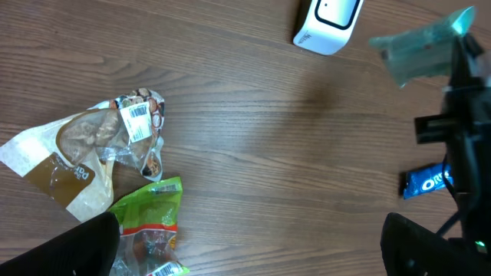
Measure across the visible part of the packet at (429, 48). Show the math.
True span ≈ 6.3 cm
Edges: (422, 27), (438, 75)
Span in the image = √((438 - 422)² + (75 - 27)²) = 51 px
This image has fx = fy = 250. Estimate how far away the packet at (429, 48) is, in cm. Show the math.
Distance from the camera = focal length × true span / span in the image = 250 × 6.3 / 51 = 30.9 cm
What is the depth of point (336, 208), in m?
0.489
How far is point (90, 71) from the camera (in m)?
0.384
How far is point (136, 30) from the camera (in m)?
0.402
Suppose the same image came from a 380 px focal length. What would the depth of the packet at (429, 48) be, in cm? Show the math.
Distance from the camera = focal length × true span / span in the image = 380 × 6.3 / 51 = 46.9 cm
